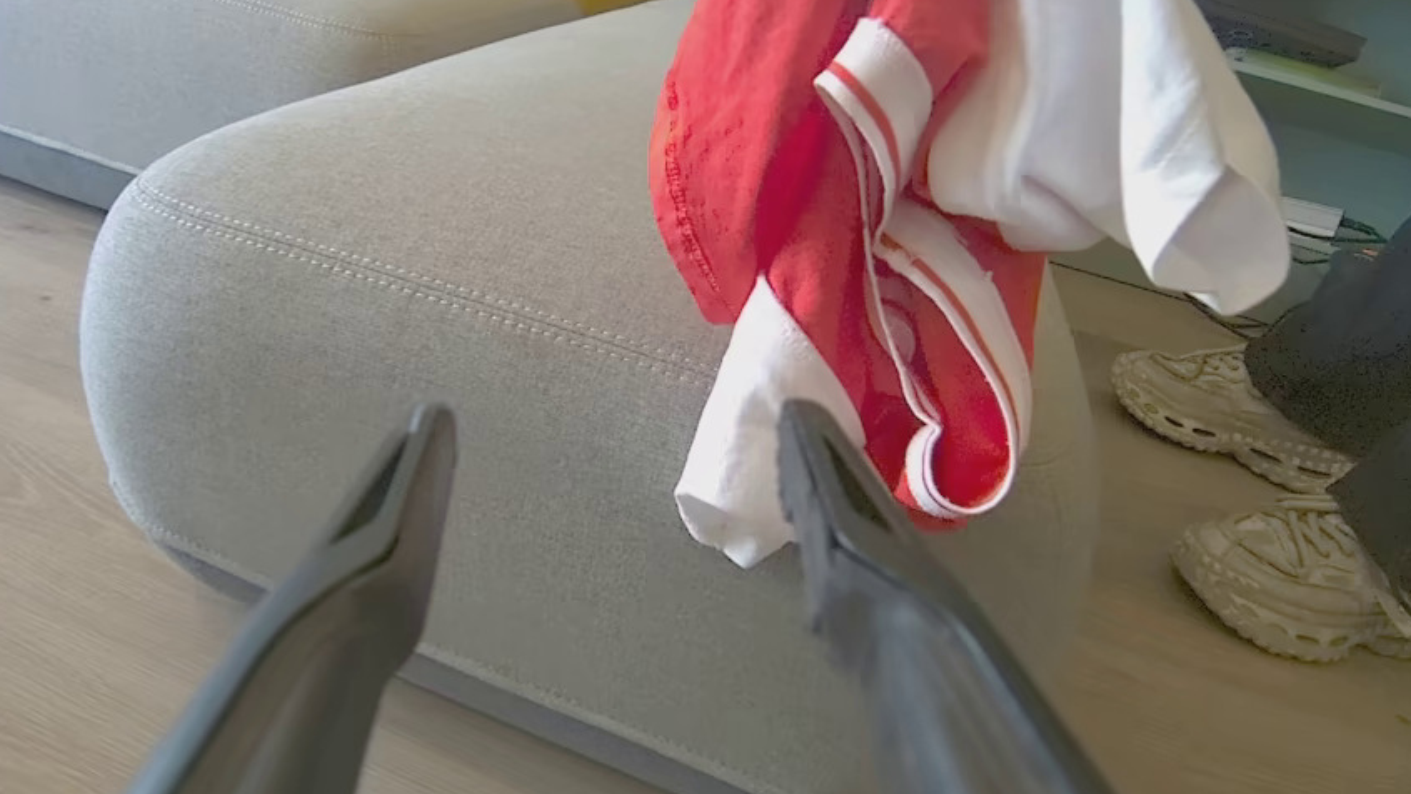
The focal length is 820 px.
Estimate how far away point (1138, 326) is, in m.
1.289
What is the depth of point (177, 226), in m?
0.419
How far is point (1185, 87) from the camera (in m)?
0.184
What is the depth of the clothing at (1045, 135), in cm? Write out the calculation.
True size ~ 17.1 cm
Edge pixels: (654, 168), (1258, 118)
Apparent size = sqrt((1258 - 654)**2 + (168 - 118)**2) = 606 px
Distance = focal length * true size / apparent size = 820 * 17.1 / 606 = 23.1 cm
